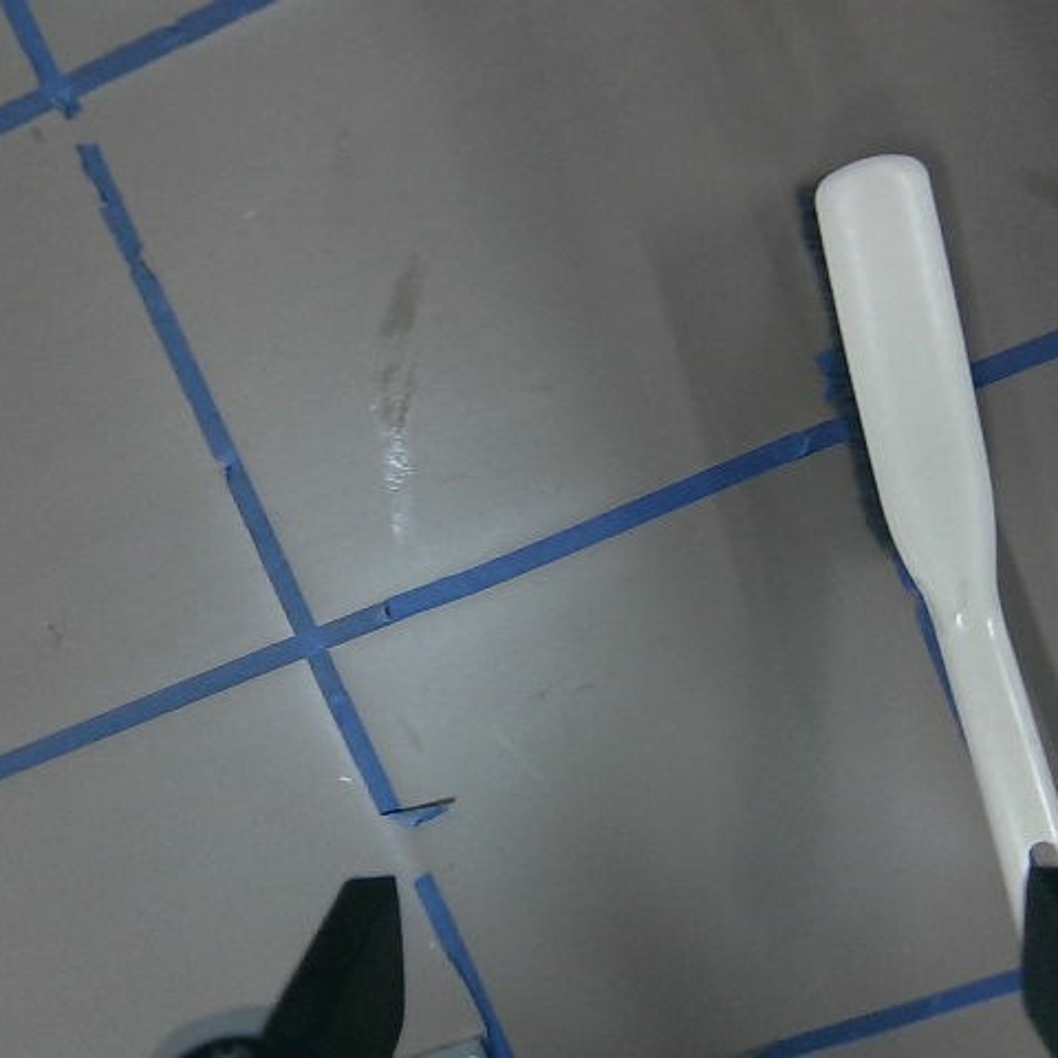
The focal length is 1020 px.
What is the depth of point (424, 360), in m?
0.408
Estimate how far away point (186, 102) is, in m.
0.399
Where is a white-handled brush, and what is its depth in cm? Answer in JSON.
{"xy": [891, 285], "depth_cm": 34.3}
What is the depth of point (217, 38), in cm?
39.5
